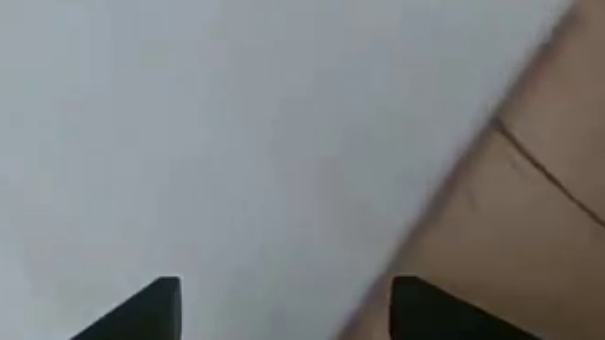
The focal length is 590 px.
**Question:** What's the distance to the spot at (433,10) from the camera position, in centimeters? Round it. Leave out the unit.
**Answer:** 11

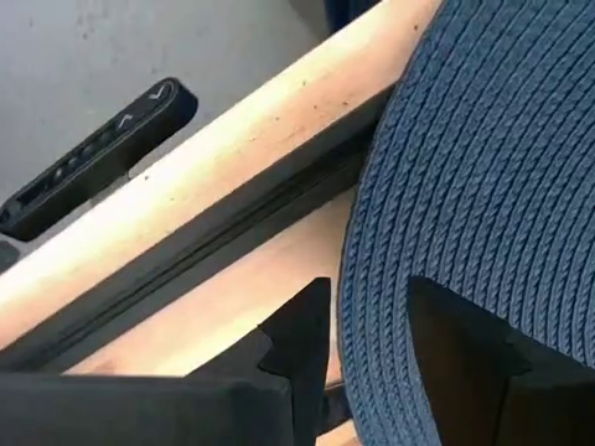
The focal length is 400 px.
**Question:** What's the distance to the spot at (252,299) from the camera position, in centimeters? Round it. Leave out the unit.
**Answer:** 16

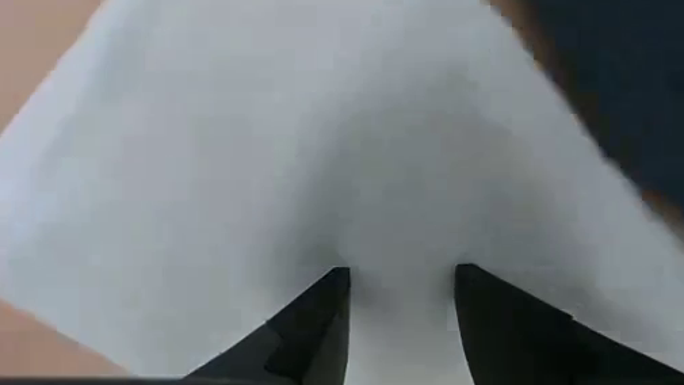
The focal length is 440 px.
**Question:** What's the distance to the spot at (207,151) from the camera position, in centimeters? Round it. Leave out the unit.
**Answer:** 11

